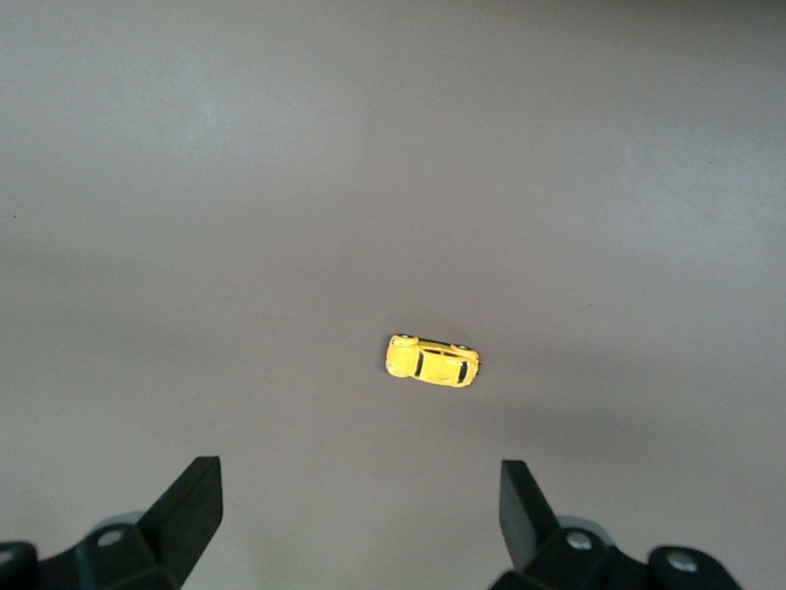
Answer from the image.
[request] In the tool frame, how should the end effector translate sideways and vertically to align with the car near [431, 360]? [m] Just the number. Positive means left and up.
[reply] -0.05, -0.05
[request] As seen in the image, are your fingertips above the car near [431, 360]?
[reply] no
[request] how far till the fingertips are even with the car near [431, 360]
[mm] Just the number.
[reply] 358
